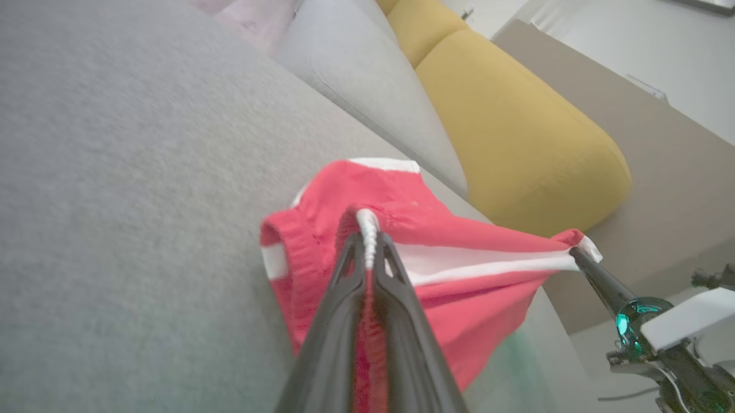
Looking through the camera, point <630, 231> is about 75.6 centimetres away.
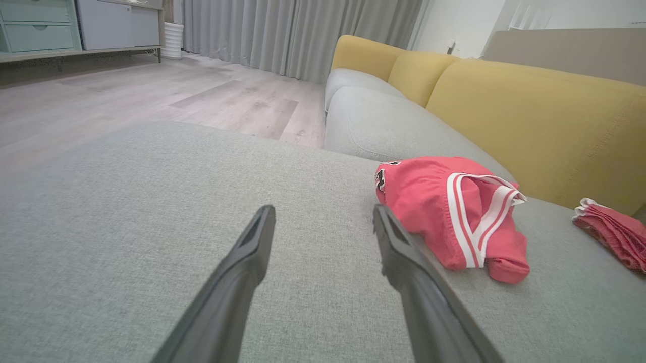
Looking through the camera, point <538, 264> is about 30.0 centimetres away.
